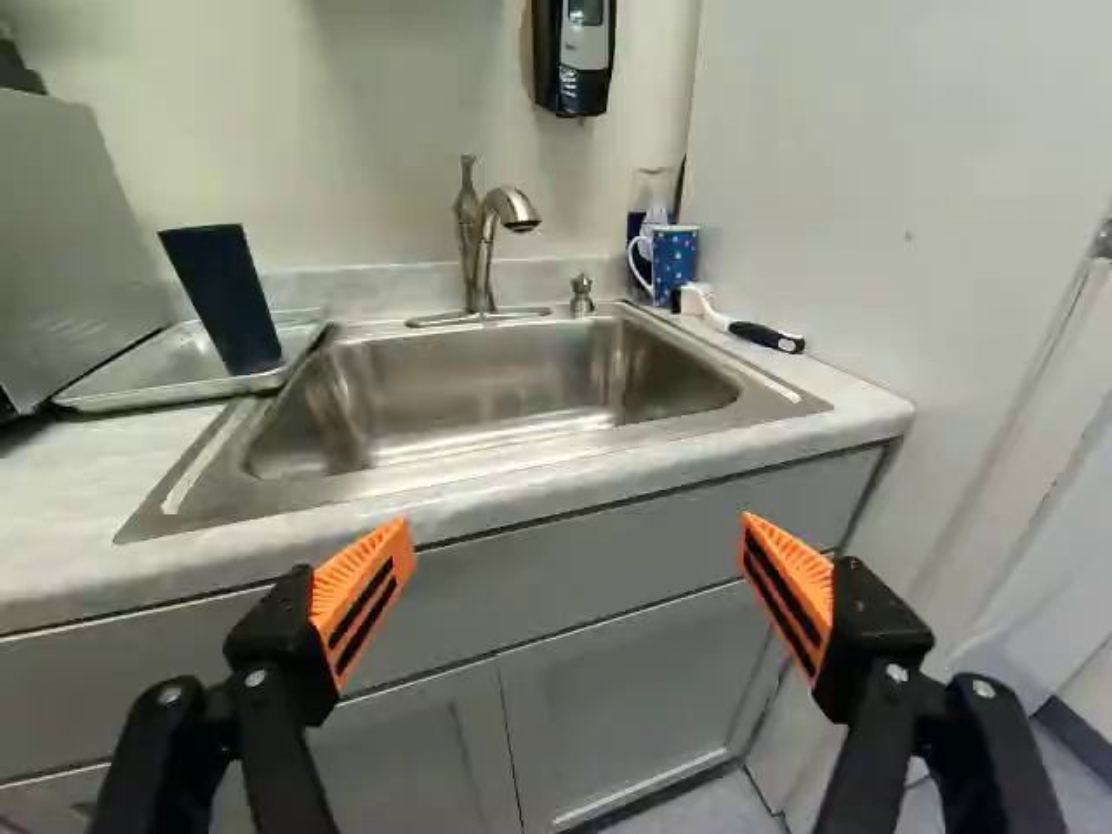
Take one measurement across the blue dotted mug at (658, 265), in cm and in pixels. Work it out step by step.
True size ≈ 13.2 cm
Edge pixels: (629, 264), (696, 267)
Apparent size = √((696 − 629)² + (267 − 264)²) = 67 px
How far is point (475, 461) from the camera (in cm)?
36.5
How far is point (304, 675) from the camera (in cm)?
11.3
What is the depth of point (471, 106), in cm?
69.6
